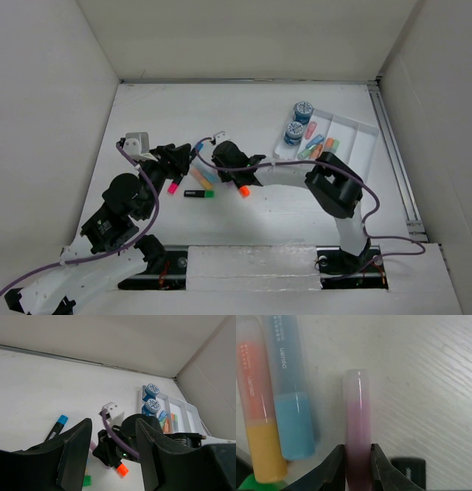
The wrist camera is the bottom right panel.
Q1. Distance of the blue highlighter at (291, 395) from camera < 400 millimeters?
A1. Yes

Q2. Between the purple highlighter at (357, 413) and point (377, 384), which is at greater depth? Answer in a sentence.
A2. The farther one is point (377, 384).

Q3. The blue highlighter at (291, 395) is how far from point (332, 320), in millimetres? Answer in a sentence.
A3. I'd say 59 millimeters.

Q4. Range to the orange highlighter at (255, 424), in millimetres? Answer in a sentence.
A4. It's 158 millimeters away.

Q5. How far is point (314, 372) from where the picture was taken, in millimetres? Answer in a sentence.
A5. That's 167 millimeters.

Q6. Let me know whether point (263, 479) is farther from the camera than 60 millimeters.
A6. Yes

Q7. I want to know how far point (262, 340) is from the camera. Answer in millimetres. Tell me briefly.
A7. Depth: 164 millimeters.

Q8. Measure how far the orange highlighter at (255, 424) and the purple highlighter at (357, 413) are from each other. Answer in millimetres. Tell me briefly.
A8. Roughly 72 millimeters.

